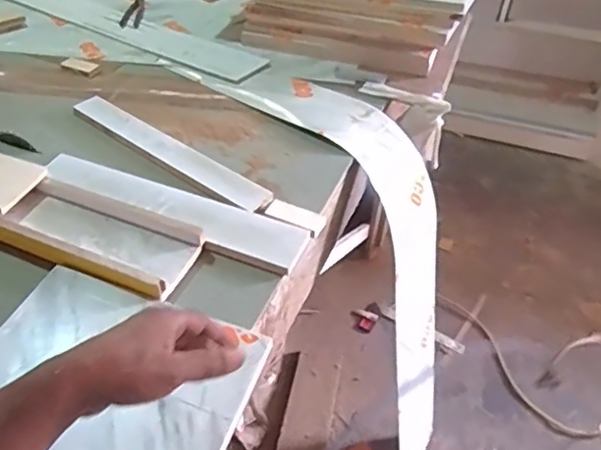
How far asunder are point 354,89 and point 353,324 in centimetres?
86.6

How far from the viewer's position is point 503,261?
2.37 metres

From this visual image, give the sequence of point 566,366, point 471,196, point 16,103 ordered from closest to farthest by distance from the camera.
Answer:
point 16,103 → point 566,366 → point 471,196

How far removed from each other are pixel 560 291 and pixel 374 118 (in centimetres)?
120.3

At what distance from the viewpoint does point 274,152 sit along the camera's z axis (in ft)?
4.23

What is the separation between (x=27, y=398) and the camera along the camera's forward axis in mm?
374

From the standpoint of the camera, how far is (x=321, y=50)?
1.68 metres

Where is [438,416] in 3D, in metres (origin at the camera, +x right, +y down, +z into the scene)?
(0.383, 0.546, 1.816)

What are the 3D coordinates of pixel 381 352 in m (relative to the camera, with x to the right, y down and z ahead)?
(0.249, 0.407, 1.998)

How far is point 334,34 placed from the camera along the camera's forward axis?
165.0 centimetres

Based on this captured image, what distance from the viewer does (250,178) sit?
3.956 ft

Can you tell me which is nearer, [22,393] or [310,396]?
[22,393]

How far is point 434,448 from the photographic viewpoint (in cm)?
172.9

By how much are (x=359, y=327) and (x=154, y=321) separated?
1.66 meters

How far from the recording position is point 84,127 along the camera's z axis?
53.30 inches

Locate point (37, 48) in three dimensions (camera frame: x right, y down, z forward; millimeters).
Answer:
(-801, -541, 1691)

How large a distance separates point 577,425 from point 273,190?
47.70 inches

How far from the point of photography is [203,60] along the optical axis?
1.65m

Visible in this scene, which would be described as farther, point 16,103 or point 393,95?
point 393,95

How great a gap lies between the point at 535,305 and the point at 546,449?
1.819 feet

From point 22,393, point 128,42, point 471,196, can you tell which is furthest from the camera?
point 471,196

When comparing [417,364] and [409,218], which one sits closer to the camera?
[409,218]

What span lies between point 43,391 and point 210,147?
96.9 cm
